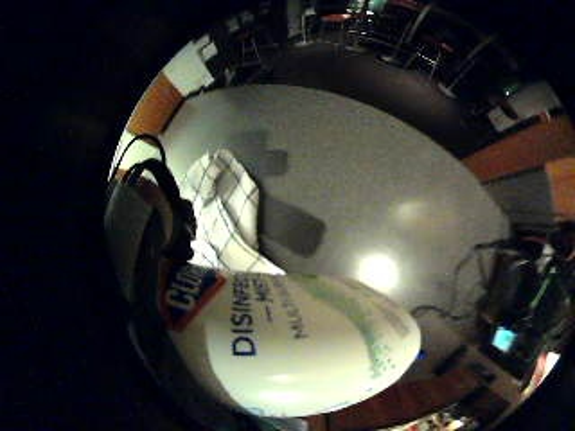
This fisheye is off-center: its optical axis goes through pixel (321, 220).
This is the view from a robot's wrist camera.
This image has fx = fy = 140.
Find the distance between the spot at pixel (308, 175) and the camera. 21.4 centimetres
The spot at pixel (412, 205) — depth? 20.3 centimetres
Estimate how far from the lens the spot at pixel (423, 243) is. 20.3 centimetres
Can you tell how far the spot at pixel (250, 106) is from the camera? 22.8 centimetres
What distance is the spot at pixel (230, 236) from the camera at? 20.5 centimetres
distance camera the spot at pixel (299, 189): 21.5 centimetres
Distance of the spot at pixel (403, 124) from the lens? 20.1 centimetres
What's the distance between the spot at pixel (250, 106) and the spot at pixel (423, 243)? 46.2 centimetres
